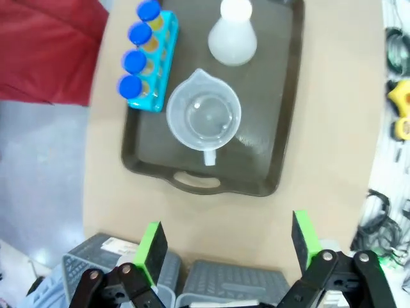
**Say whether the point at (314, 204) is located less than 0.64 m from the camera that shot this.**
yes

**how far the point at (121, 72) from the tray @ (206, 185)
(Unit: m) Reply in plain English.**
Approximately 0.271 m.

**Looking at this photo, what's the depth of the tray @ (206, 185)? (Unit: m) Reply in plain English.**
0.425 m, roughly.

**Who's farther from the camera here, the point at (133, 126) or the point at (323, 279)? Reply in plain English.**
It's the point at (133, 126).

**Let me know the depth of the point at (192, 206). (Unit: m) Reply in plain English.**
Maybe 0.438 m.

**Find the distance between the point at (223, 272) and the camera. (Unit: m) Reply in plain English.**
I'd estimate 0.412 m.

**Let me check the distance from the point at (323, 279) to the point at (192, 206). (Unit: m) Reply in plain English.**
approx 0.373 m

